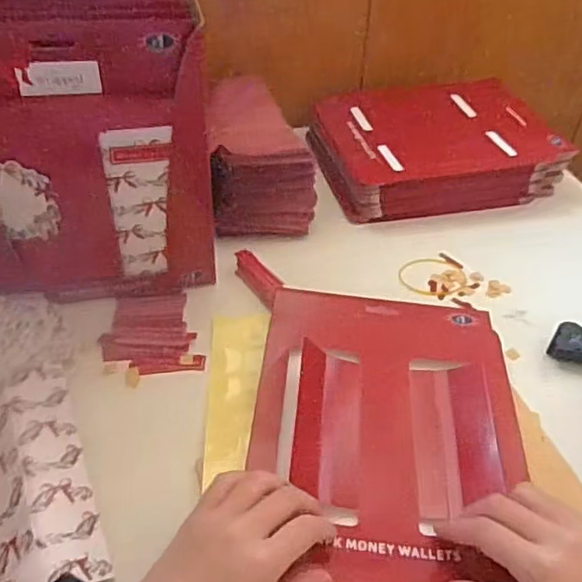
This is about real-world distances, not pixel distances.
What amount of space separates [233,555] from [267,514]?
0.105 feet

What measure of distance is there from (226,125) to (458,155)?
261mm

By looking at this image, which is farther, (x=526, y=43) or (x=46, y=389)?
(x=526, y=43)

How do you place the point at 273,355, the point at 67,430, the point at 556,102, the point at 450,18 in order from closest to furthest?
the point at 67,430 < the point at 273,355 < the point at 450,18 < the point at 556,102

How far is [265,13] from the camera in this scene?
0.70m

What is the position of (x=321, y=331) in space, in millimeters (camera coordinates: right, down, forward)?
(26, 35, 507)

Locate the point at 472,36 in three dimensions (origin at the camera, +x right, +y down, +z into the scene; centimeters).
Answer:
(24.4, -34.4, 80.1)

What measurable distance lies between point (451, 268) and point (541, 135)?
0.22 metres

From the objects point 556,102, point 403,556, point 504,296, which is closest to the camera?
point 403,556

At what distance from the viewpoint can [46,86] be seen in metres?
0.42

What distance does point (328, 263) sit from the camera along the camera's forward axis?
0.59m

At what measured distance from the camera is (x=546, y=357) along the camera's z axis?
20.11 inches

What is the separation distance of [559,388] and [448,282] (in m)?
0.14

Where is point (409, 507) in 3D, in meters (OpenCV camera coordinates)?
(0.079, 0.146, 0.399)

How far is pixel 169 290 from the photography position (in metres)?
0.55

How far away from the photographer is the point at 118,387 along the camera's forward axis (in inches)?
18.39

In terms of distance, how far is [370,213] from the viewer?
2.095 ft

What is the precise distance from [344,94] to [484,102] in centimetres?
17.7

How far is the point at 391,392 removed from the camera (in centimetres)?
46.4

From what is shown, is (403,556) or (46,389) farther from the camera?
(46,389)

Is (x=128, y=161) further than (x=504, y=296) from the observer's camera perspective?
No

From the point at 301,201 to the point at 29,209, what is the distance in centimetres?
25.8

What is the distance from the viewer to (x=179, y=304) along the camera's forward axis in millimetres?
539
